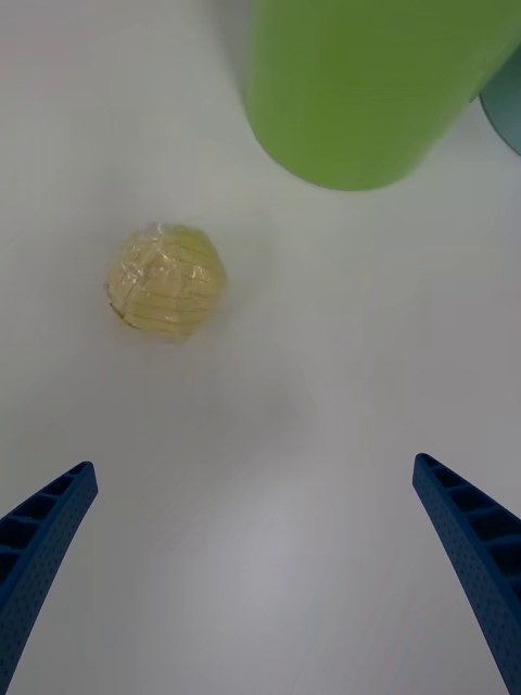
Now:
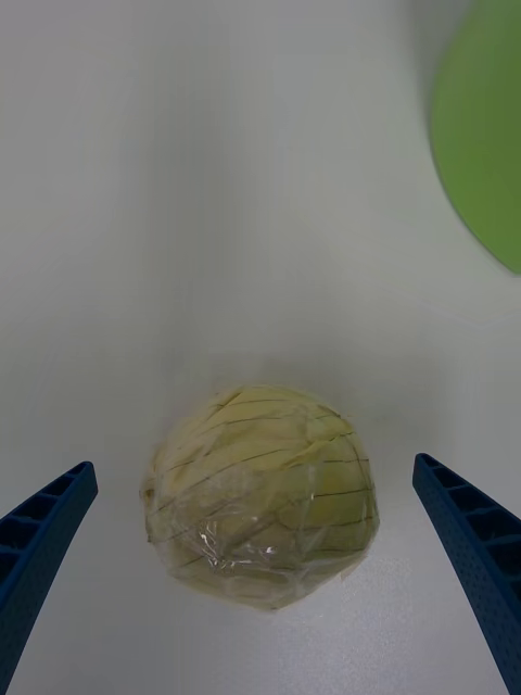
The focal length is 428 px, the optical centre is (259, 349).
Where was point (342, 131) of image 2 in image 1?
[208, 118]
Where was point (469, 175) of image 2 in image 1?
[273, 128]
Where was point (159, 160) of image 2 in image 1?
[101, 141]
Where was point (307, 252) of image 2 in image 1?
[195, 183]
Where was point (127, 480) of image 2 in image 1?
[101, 314]
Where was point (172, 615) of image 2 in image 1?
[136, 383]
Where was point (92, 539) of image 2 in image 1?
[84, 348]
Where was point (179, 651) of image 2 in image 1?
[143, 401]
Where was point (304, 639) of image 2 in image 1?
[217, 387]
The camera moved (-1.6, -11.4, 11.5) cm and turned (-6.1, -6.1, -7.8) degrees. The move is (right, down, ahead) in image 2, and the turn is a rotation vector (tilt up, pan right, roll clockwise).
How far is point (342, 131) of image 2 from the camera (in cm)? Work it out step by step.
Match in image 1: (208, 118)
Lens distortion: small
Corrected for the turn = (208, 118) rotated by (6.1, 6.1, 7.8) degrees = (289, 54)
Disparity in y = 54 - 131 = -77 px
Pixels from centre = 54 - 349 = -295 px
Depth = (focal length * move down - pixels from centre * move ahead) / disparity = (428 * (-11.4) - (-295) * 11.5) / (-77) = (-4879.2 - (-3392.5)) / (-77) = -1486.7 / (-77) = 19.3 cm
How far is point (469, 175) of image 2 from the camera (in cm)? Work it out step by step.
Match in image 1: (273, 128)
Lens distortion: small
Corrected for the turn = (273, 128) rotated by (6.1, 6.1, 7.8) degrees = (357, 71)
Disparity in x = 357 - 469 = -112 px
Pixels from centre = 357 - 259 = 98 px
Depth = (focal length * move right - pixels from centre * move ahead) / disparity = (428 * (-1.6) - 98 * 11.5) / (-112) = (-684.8 - 1127) / (-112) = -1811.8 / (-112) = 16.2 cm
